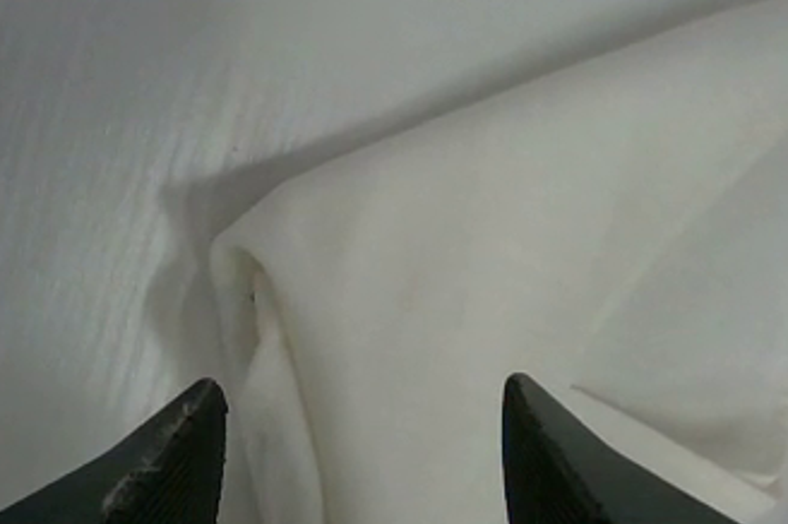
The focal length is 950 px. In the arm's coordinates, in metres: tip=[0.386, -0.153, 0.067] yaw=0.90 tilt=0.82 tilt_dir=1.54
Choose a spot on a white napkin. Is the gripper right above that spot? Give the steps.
White napkin: pixel (635, 229)
Where the gripper would land: (166, 276)
Error right in the image: about 0.163 m
Error up in the image: about -0.033 m (measured parallel to the ground, though from here the point appears above the landing spot)
Image right, in the arm's axes = (cos(yaw), sin(yaw)) = (cos(0.90), sin(0.90)) = (0.622, 0.783)
Image up, in the arm's axes = (-sin(yaw), cos(yaw)) = (-0.783, 0.622)
Move = error right * image right + error up * image up = 0.163 * (0.622, 0.783) + (-0.033) * (-0.783, 0.622) = (0.127, 0.107) m
New position = tip + move = (0.386, -0.153) + (0.127, 0.107) = (0.513, -0.046) m
Length of the move = sqrt(0.127^2 + 0.107^2) = 0.166 m
Lined up (within 0.02 m)? 0.166 >= 0.02, so no
